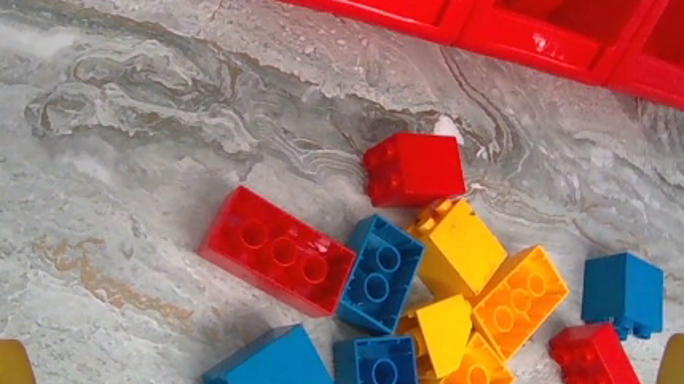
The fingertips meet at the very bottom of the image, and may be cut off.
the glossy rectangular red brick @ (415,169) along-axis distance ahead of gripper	21cm
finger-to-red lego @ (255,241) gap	19cm
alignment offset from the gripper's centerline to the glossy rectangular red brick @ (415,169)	4cm to the right, 8cm down
